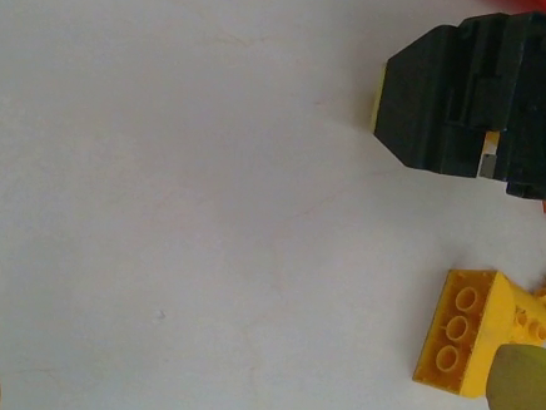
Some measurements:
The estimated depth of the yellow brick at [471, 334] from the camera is 9.8 inches.
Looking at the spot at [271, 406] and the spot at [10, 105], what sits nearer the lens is the spot at [10, 105].
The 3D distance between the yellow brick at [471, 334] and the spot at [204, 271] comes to 5.3 inches.
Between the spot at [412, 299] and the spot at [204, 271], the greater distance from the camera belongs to the spot at [412, 299].
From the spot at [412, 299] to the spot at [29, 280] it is 7.4 inches.
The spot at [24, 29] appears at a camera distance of 7.7 inches.
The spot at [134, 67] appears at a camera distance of 8.5 inches.
